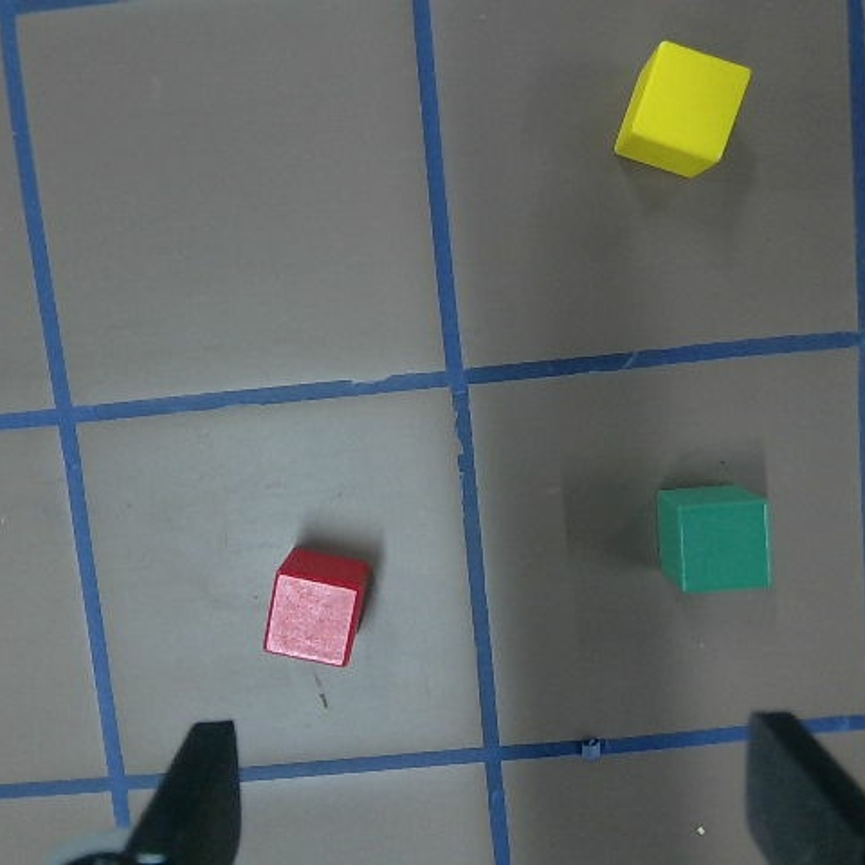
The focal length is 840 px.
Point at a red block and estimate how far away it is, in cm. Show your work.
Pixel: (318, 593)
Edge pixels: (305, 658), (327, 555)
Size in the image = sqrt((327 - 305)^2 + (658 - 555)^2) = 105 px
True size: about 6.1 cm
Distance = focal length * true size / size in the image = 840 * 6.1 / 105 = 48.8 cm
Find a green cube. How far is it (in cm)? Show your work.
Pixel: (714, 527)
Edge pixels: (661, 542), (769, 535)
Size in the image = sqrt((769 - 661)^2 + (542 - 535)^2) = 108 px
True size: about 5.9 cm
Distance = focal length * true size / size in the image = 840 * 5.9 / 108 = 45.9 cm
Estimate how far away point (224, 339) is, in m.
0.500
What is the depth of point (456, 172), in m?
0.484
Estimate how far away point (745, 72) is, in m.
0.427
